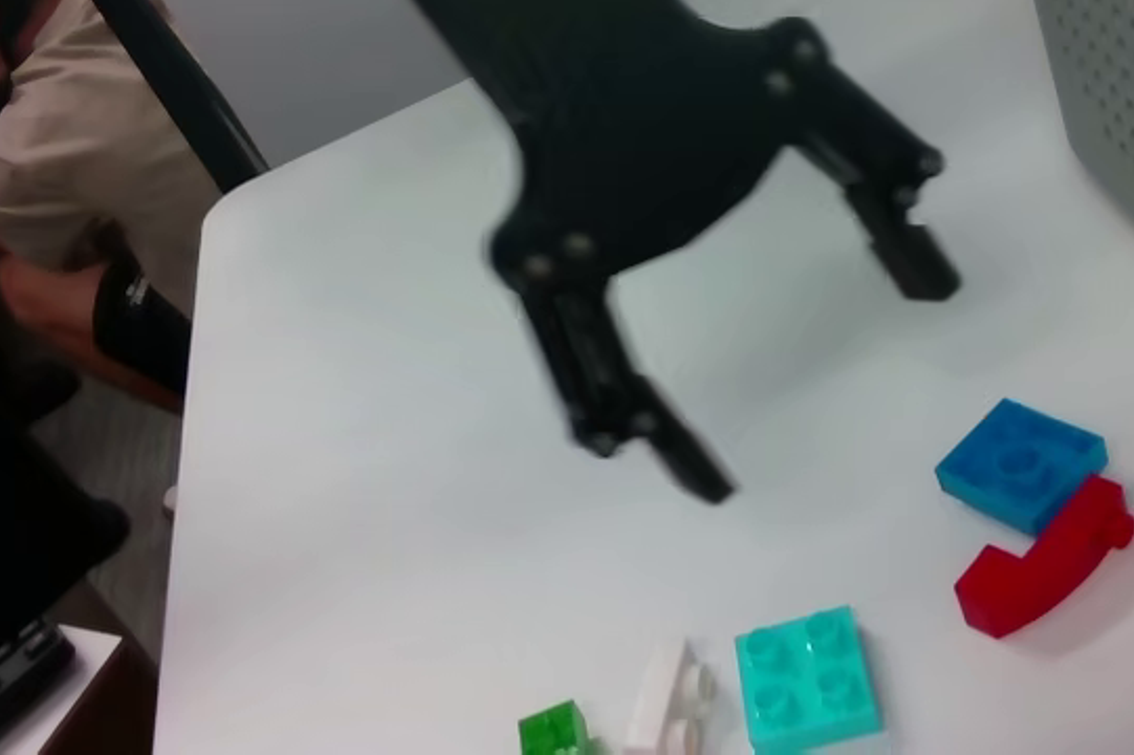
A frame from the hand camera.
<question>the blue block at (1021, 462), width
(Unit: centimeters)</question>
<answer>3.3 cm</answer>
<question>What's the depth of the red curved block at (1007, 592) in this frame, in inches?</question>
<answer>12.3 in</answer>
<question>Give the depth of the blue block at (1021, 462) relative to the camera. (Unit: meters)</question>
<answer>0.345 m</answer>
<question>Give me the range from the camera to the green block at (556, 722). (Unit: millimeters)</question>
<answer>332 mm</answer>
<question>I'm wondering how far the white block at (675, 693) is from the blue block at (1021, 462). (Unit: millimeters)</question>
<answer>111 mm</answer>
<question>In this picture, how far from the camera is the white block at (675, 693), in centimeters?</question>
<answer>32.4 cm</answer>
